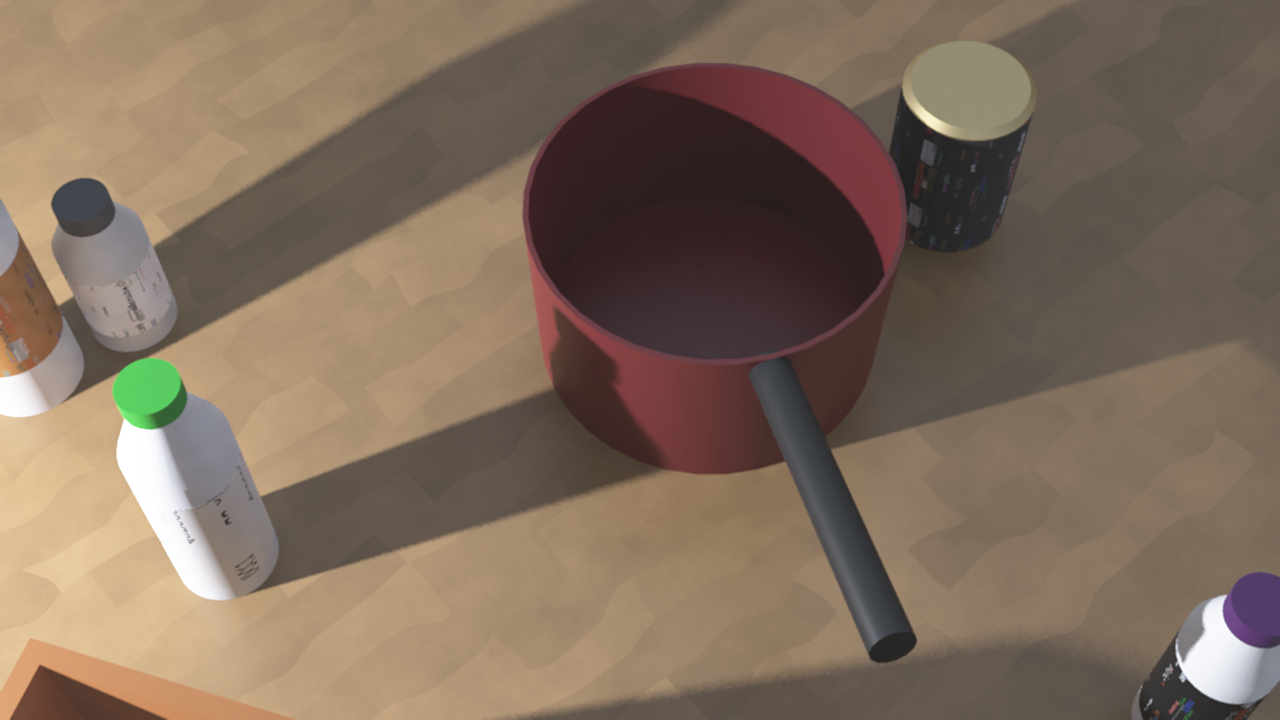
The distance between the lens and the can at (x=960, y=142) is 88.2 cm.
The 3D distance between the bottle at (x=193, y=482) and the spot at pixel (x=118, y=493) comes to 15.4 cm.
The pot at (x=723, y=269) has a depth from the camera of 95.8 cm.
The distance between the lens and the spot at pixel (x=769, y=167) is 95.4 cm.
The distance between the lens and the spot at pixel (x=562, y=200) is 91.6 cm.
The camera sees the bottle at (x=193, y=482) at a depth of 75.1 cm.
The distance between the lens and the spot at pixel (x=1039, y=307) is 94.7 cm.
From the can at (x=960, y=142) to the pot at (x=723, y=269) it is 16.0 cm.
